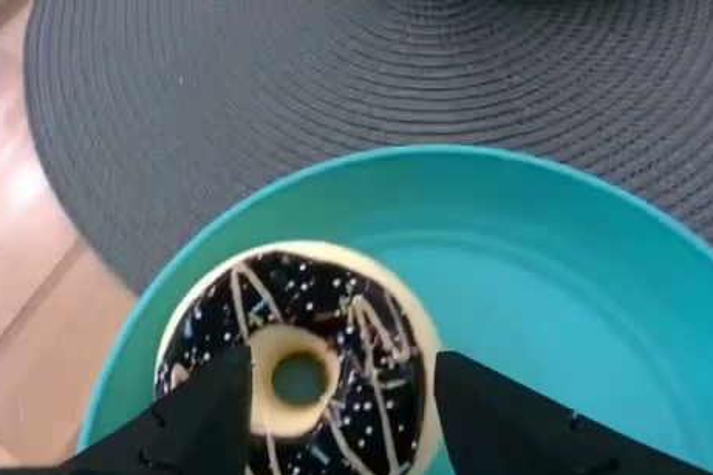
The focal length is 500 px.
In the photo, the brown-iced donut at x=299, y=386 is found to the left of the gripper.
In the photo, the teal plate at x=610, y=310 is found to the right of the gripper.
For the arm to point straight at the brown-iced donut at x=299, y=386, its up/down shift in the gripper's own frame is 21 millimetres down.
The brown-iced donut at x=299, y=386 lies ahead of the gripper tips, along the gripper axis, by 29 millimetres.
